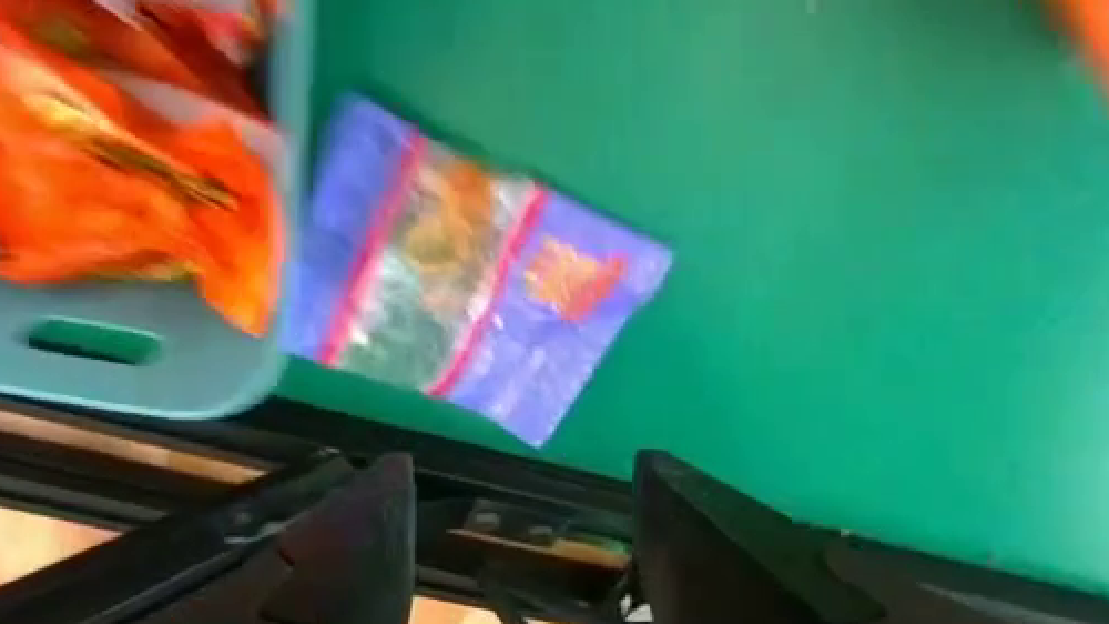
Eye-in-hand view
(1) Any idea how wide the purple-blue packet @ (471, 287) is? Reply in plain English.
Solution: A grasp on the purple-blue packet @ (471, 287) requires a jaw opening of about 3.8 inches.
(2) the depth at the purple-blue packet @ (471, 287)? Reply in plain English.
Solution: From the viewpoint of this photo, the purple-blue packet @ (471, 287) is 8.1 inches away.
